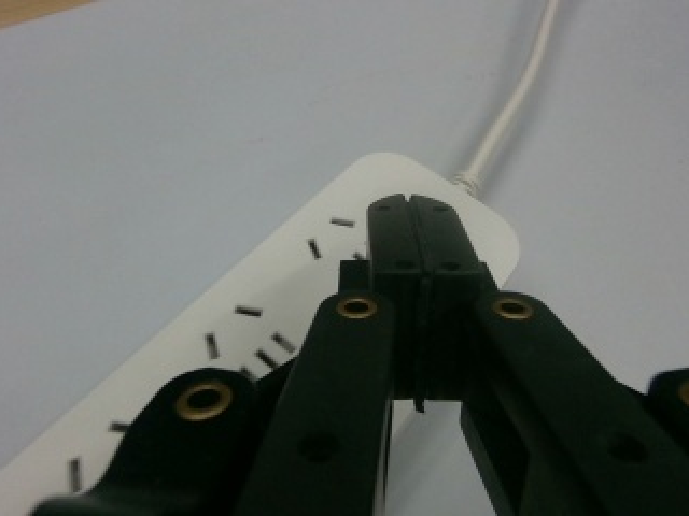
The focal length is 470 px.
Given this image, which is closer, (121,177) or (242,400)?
(242,400)

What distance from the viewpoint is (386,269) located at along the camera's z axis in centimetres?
8.4

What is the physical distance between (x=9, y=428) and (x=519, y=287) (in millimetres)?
179

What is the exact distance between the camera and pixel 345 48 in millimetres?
257

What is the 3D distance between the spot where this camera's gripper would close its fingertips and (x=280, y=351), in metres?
0.05

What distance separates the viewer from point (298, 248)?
0.15 metres

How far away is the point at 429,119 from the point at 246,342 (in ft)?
0.49

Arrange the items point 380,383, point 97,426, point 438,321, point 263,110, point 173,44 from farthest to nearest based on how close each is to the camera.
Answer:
point 173,44 > point 263,110 > point 97,426 > point 438,321 > point 380,383

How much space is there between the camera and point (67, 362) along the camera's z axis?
0.16 m

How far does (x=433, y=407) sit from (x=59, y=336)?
12.9cm

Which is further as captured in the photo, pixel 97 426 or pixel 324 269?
pixel 324 269

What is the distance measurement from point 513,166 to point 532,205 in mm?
23

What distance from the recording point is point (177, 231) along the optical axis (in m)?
0.19

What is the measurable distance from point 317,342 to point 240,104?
0.19 metres

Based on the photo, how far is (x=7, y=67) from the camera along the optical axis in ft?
0.78

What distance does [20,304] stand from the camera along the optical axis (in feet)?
0.56

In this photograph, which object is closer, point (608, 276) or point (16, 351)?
point (16, 351)

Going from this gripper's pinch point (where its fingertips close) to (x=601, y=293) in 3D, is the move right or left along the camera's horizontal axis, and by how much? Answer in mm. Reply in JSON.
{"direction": "right", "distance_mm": 91}

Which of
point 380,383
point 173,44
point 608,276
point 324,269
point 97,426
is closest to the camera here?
point 380,383

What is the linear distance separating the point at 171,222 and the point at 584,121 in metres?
0.21

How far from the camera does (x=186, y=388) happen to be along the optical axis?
6.5cm

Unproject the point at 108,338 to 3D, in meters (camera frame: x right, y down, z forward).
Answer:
(-0.080, 0.028, 0.164)

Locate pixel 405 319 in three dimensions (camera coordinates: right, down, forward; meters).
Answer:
(0.011, 0.011, 0.085)

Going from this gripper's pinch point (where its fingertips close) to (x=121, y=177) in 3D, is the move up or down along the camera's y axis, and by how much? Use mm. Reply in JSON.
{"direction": "up", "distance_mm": 29}

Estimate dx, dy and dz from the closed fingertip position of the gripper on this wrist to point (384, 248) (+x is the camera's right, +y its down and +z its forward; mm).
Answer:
(-4, 3, -16)

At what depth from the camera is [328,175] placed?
0.21 meters

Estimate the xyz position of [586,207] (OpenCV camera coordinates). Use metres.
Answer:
(0.109, -0.023, 0.203)
